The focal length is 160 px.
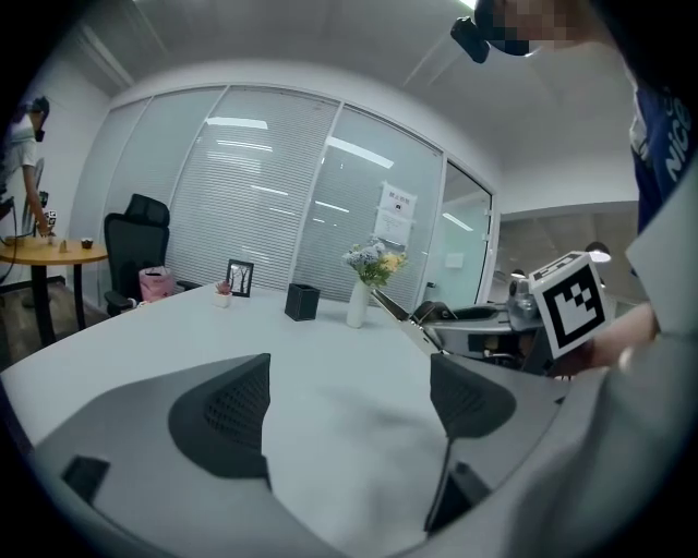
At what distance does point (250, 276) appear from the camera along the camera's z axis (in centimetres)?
66.7

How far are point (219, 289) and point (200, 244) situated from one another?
0.83 m

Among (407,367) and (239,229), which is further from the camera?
(239,229)

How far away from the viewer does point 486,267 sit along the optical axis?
1.66m

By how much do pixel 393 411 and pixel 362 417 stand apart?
60mm

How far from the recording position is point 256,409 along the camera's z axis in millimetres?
60

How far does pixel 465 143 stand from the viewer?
1.39m

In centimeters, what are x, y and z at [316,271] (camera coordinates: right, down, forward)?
(-25.2, -5.0, 116.3)

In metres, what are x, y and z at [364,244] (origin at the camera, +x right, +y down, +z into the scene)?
(0.097, -0.261, 1.233)

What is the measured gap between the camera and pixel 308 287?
62.2 centimetres

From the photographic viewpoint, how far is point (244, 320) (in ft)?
1.43

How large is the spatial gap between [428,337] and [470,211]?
2.16 metres

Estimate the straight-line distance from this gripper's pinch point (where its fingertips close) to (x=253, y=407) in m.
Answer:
0.07

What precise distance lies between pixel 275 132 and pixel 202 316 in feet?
4.48

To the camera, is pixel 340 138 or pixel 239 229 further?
pixel 340 138

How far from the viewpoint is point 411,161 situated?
1254mm

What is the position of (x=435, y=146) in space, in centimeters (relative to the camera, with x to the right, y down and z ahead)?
(83.2, -132.1, 127.3)

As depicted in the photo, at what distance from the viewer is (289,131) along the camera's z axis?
0.97 metres

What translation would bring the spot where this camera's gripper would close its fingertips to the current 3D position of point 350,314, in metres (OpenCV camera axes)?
(-0.013, 0.084, 0.514)

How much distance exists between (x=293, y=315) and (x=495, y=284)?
5461 millimetres

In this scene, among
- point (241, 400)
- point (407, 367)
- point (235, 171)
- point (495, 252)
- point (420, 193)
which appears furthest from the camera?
point (495, 252)

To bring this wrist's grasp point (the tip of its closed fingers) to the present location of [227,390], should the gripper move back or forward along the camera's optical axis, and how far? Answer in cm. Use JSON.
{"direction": "back", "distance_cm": 6.6}

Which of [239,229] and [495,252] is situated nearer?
[239,229]

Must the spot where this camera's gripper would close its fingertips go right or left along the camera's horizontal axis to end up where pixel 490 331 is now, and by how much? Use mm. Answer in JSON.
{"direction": "right", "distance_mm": 118}

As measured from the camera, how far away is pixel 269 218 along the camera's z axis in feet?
3.38

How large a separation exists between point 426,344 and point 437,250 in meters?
1.65

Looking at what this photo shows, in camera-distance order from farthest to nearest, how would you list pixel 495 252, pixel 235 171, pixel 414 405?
1. pixel 495 252
2. pixel 235 171
3. pixel 414 405
